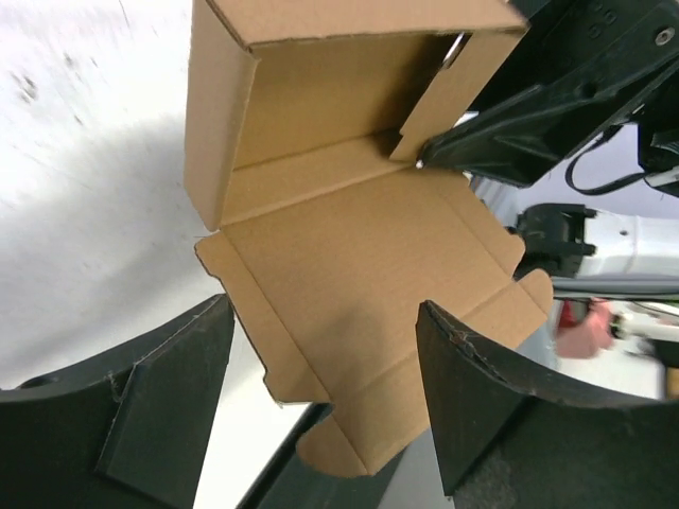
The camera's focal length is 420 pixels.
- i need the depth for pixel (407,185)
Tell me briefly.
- The z-distance from the camera to pixel (407,185) is 21.8cm.
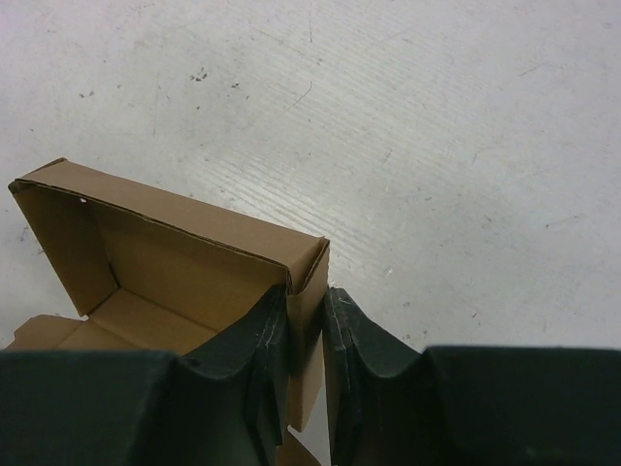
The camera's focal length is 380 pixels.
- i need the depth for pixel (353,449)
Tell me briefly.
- The z-distance from the camera to pixel (353,449) is 6.3cm.
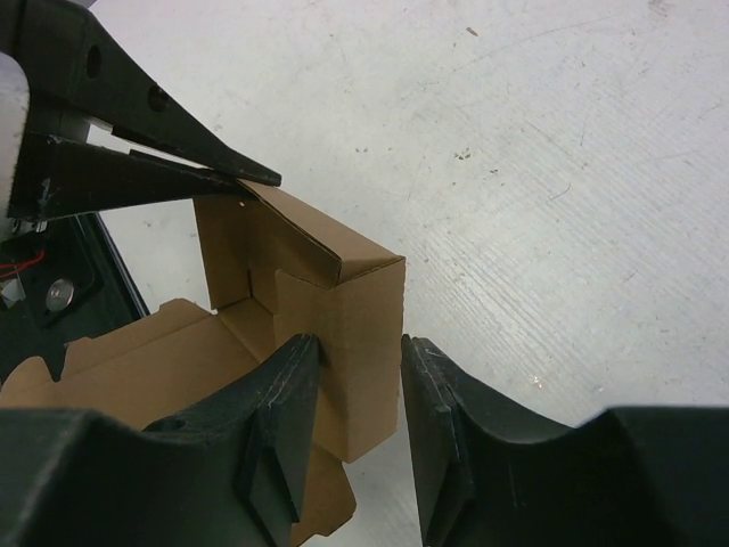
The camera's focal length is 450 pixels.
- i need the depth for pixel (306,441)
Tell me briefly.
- The z-distance from the camera to pixel (306,441) is 12.5cm.
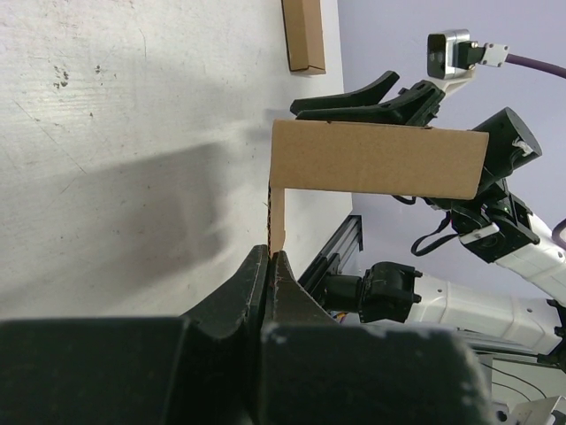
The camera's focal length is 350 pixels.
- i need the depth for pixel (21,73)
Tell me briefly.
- The z-distance from the camera to pixel (21,73) is 16.9cm.
